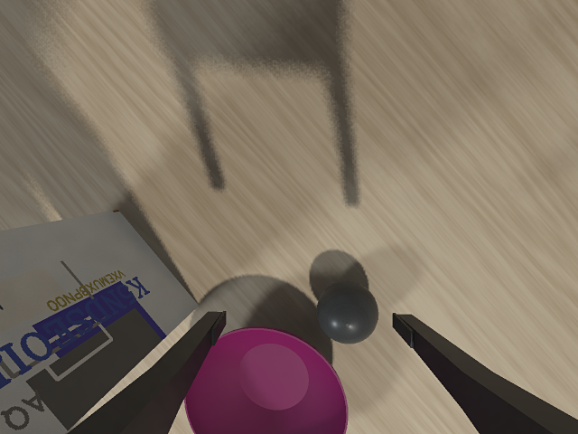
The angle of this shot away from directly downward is 12°.
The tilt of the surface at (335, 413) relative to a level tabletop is 54°.
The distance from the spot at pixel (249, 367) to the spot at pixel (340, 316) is 0.097m.
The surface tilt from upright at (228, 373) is 51°.
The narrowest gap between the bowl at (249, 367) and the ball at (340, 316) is 0.010m.
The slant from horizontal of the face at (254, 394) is 1°.
